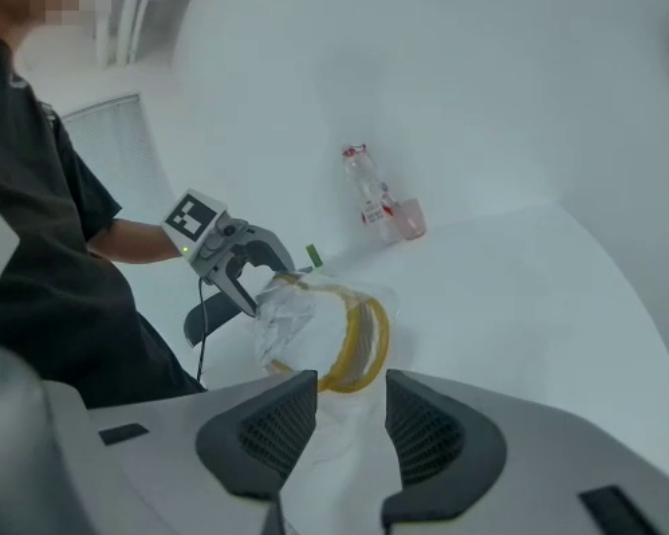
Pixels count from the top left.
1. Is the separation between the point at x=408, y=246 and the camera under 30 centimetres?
No
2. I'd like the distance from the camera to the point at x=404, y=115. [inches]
17 inches
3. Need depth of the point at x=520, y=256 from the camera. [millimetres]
225 millimetres
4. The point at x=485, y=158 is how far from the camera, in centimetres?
36 centimetres
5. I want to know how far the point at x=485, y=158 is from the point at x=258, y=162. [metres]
0.83 metres
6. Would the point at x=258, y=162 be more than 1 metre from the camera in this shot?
No
